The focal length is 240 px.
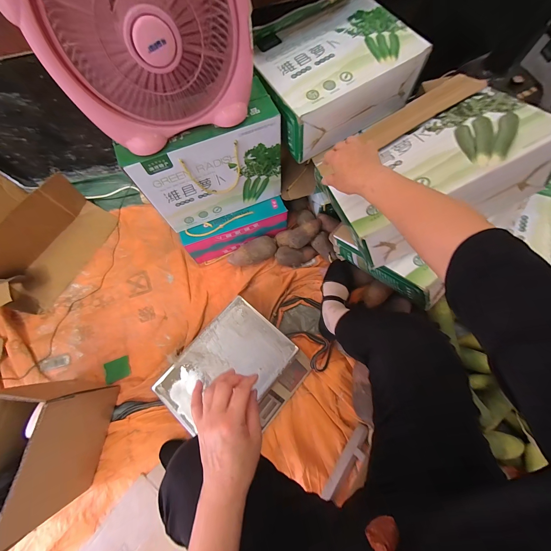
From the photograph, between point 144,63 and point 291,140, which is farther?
point 291,140

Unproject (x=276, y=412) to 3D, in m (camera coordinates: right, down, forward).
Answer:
(0.003, 0.392, 0.700)

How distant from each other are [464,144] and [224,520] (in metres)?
0.664

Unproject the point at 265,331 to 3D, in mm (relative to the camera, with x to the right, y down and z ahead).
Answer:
(-29, 156, 680)

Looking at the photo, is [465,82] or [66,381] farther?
[66,381]

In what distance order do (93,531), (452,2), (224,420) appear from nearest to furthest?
1. (224,420)
2. (93,531)
3. (452,2)

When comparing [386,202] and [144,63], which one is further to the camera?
[144,63]

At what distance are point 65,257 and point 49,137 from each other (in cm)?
38.8

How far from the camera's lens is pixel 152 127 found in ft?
1.584

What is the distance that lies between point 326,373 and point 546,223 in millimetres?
675

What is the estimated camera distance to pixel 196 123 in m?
0.502

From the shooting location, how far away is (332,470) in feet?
2.165

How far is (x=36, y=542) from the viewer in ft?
2.056

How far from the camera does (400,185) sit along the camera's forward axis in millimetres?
318

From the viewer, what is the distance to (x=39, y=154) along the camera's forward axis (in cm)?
82.9

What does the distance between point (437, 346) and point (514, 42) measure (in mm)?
991

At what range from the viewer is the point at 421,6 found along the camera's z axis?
771 mm

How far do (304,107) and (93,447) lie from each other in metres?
0.998

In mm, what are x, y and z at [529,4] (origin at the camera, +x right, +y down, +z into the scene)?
(683, -730, 656)

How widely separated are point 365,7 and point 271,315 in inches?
33.25

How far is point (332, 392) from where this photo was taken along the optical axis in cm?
71.6

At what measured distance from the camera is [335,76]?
0.539 m

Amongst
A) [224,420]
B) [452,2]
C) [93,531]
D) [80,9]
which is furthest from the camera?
[452,2]
